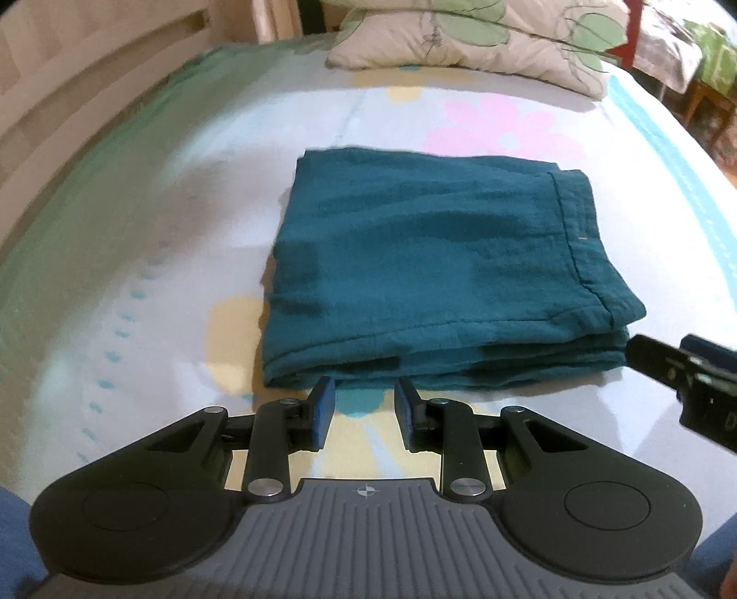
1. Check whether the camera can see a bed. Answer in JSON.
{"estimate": true}
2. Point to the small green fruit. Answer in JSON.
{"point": null}
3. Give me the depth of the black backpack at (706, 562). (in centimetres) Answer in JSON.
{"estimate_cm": null}
